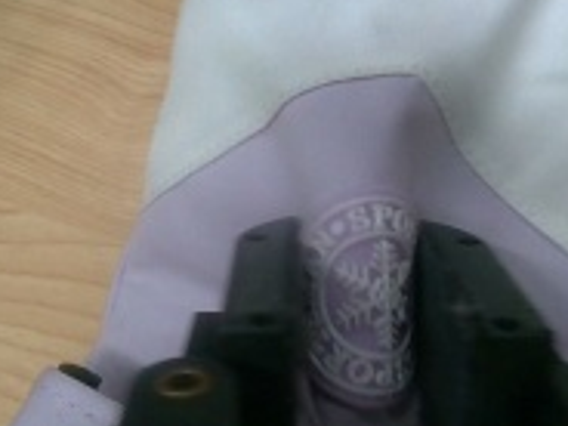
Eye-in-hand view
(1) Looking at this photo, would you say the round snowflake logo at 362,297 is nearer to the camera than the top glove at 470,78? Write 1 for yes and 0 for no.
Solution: 1
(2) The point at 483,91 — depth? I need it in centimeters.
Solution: 12.3cm
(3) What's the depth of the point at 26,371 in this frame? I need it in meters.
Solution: 0.177m
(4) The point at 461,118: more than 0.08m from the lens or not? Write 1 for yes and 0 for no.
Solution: 1
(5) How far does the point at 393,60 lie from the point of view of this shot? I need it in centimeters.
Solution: 12.4cm
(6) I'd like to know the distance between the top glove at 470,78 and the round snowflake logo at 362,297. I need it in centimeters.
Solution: 5.2cm
